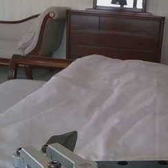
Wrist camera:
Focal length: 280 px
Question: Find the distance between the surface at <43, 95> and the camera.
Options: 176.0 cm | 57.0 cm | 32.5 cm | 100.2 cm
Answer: 100.2 cm

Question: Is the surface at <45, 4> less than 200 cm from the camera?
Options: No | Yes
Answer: No

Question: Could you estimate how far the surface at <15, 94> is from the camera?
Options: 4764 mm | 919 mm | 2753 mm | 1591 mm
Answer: 1591 mm

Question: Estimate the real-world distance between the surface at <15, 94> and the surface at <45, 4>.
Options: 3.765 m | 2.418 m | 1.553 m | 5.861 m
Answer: 2.418 m

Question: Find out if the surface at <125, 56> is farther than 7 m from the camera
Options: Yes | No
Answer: No

